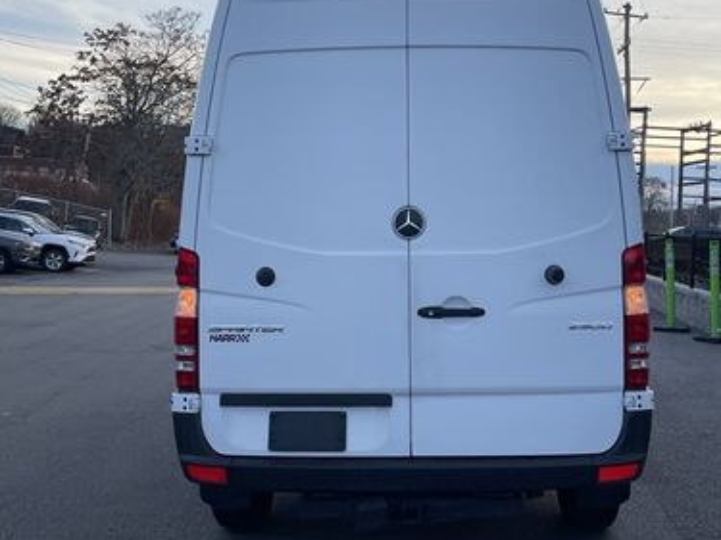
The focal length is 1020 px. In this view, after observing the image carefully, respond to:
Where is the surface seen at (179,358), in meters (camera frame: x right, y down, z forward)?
(-0.74, 0.36, 4.27)

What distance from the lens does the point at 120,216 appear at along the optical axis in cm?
4896

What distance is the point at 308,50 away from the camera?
168 inches

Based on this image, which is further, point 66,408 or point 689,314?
point 689,314

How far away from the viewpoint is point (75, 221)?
149 feet

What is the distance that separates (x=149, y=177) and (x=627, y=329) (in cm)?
4664

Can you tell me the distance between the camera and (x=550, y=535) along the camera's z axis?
5.26 meters

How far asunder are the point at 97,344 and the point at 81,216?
34773mm

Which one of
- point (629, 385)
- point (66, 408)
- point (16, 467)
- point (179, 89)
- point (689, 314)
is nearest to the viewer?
point (629, 385)

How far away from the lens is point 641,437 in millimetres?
4131

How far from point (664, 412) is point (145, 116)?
44.3 m

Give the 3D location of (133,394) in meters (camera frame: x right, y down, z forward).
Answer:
(-2.05, 1.12, 9.44)

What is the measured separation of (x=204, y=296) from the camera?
4220 mm

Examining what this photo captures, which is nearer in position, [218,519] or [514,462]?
[514,462]

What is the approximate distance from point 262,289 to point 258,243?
0.62 feet

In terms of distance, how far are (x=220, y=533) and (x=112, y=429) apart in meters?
2.85

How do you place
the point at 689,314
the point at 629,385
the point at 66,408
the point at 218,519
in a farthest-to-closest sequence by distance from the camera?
the point at 689,314, the point at 66,408, the point at 218,519, the point at 629,385

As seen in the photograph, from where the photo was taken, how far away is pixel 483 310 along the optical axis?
4.09 metres

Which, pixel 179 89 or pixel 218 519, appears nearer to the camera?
pixel 218 519

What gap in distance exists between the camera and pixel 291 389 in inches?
165

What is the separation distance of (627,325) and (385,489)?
1172 millimetres

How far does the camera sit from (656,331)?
1362 cm

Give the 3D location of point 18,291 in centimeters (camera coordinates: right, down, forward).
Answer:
(-718, 42, 2190)
